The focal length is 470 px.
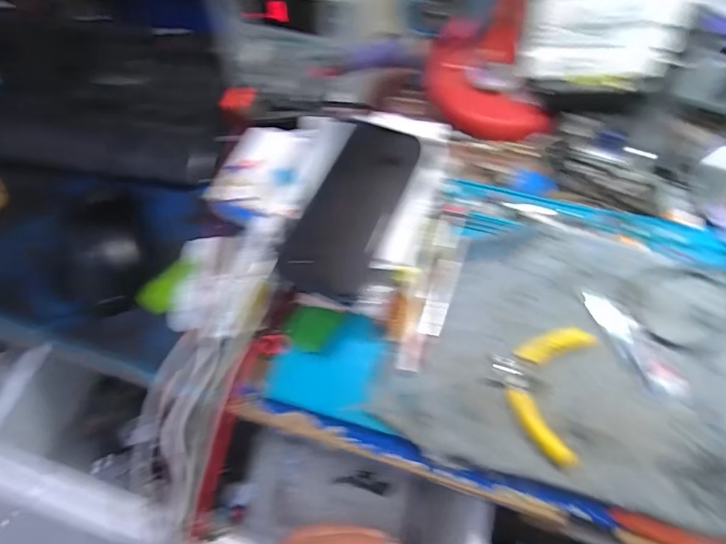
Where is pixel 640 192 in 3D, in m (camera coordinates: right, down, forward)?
(0.262, -0.075, 0.444)

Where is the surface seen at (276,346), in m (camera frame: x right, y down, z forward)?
(-0.069, 0.060, 0.377)

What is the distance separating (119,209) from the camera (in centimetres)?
42.2

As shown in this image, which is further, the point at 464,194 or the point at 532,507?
the point at 464,194

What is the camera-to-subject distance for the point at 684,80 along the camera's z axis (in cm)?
45.4

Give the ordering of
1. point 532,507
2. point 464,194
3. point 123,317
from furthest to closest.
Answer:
point 464,194, point 123,317, point 532,507

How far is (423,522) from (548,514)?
0.174 m

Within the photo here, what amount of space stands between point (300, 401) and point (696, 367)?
1.015 feet

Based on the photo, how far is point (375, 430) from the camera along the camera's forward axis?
1.157 ft

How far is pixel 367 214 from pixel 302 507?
1.030 feet

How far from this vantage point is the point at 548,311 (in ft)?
1.300

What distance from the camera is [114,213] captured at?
421 mm

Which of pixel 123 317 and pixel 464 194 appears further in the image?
pixel 464 194

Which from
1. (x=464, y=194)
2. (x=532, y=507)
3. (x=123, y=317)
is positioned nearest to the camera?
(x=532, y=507)

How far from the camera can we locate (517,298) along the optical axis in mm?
403

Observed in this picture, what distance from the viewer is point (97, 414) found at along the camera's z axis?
1.675 feet

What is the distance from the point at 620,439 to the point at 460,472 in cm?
12.1

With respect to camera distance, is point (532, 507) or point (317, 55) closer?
point (532, 507)

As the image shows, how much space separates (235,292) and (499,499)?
0.260 metres

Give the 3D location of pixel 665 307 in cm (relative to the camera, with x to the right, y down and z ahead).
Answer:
(25.3, 2.9, 39.2)

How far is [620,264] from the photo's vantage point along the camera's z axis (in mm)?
410

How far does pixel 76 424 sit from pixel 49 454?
0.046m

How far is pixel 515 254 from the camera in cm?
41.8
